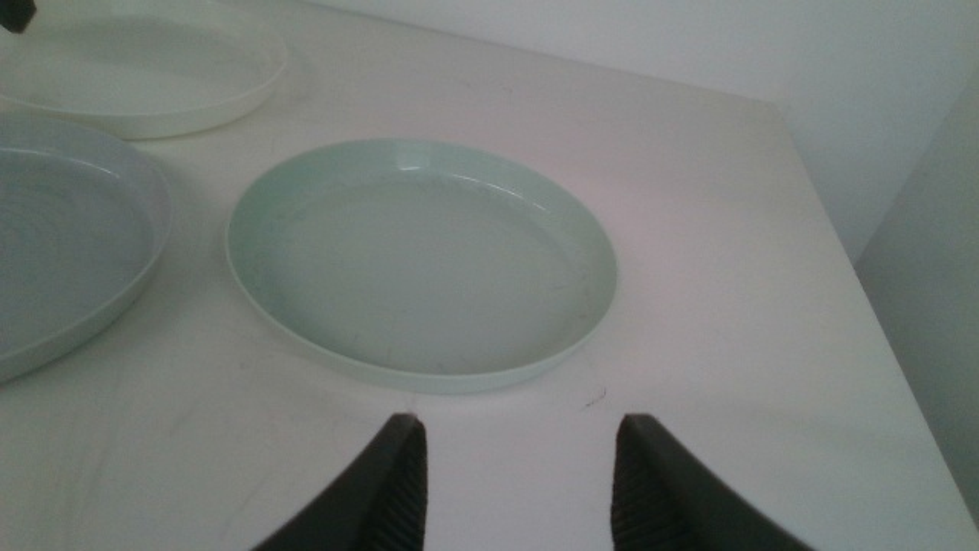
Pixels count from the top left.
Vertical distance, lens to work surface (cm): 22.3
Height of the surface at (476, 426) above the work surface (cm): 0.0
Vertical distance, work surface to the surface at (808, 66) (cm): 3.7
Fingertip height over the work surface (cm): 12.6
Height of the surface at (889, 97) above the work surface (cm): 2.8
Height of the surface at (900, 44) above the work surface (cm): 7.2
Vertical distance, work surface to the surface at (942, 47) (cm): 7.7
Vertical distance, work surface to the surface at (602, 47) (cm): 1.5
